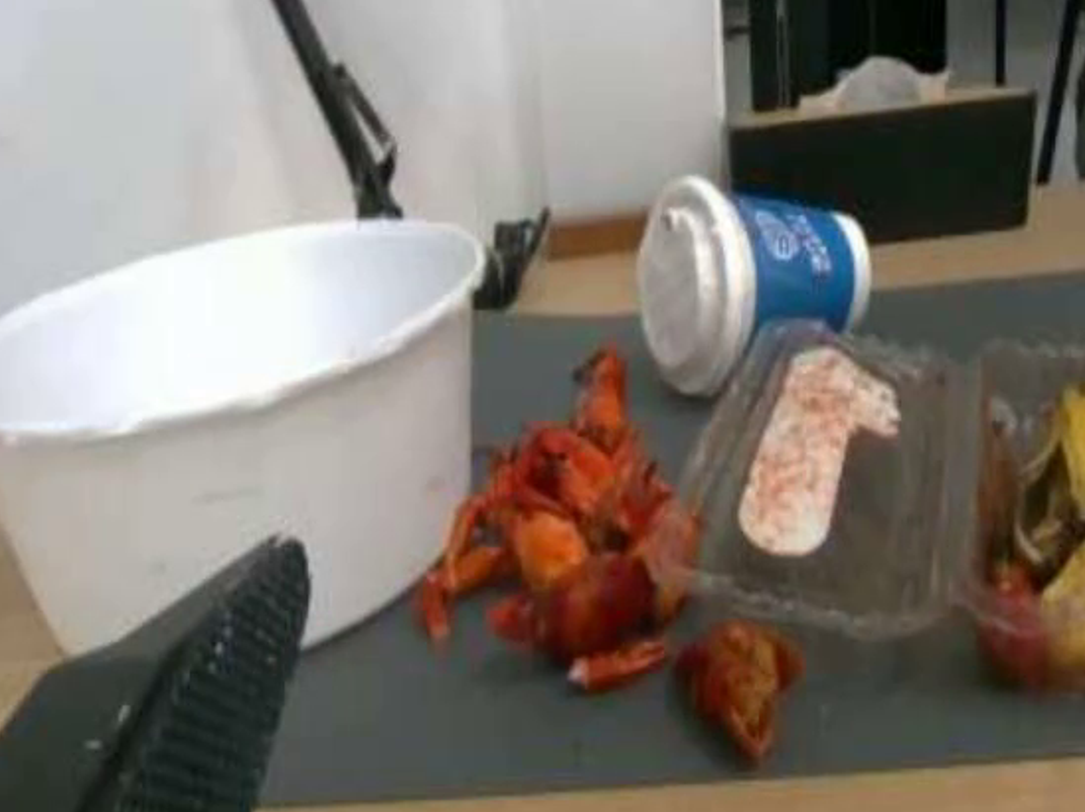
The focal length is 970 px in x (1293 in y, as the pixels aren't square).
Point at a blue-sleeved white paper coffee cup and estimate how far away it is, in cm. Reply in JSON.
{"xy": [732, 265], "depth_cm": 48.6}
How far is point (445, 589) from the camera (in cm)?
38.7
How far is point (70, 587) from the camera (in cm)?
35.5
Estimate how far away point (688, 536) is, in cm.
35.8
